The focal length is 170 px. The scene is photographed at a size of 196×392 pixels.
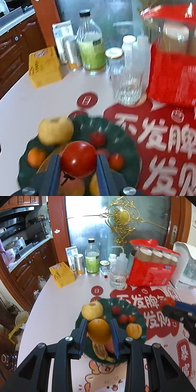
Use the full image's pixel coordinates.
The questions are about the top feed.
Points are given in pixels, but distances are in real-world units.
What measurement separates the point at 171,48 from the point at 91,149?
27.5 centimetres

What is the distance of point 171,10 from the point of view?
0.949 feet

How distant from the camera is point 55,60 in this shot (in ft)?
1.794

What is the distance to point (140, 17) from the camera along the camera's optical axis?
483mm

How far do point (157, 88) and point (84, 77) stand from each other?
240 millimetres

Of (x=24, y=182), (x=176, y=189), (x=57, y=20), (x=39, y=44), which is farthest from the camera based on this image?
(x=39, y=44)

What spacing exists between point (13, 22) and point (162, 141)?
4.990 feet

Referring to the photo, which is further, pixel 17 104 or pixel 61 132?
pixel 17 104

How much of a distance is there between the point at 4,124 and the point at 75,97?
0.223m

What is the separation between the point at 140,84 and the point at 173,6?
20.4cm

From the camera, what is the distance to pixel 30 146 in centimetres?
33.8

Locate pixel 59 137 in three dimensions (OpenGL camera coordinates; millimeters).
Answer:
(-74, -77, -317)

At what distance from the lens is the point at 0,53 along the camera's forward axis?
1215 mm

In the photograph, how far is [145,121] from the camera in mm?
384

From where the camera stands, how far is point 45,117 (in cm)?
43.2

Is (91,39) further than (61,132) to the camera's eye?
Yes

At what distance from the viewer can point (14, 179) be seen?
0.307 m

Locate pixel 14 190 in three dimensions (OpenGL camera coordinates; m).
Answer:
(-0.176, -0.196, -0.288)

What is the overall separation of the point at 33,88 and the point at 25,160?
28.3 centimetres

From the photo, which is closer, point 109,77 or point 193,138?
point 193,138

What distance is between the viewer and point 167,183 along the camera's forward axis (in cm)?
27.2

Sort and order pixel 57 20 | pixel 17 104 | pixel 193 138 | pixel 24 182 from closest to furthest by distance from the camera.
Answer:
pixel 24 182 < pixel 193 138 < pixel 17 104 < pixel 57 20

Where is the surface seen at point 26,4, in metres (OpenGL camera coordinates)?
(-0.758, 1.079, -1.566)
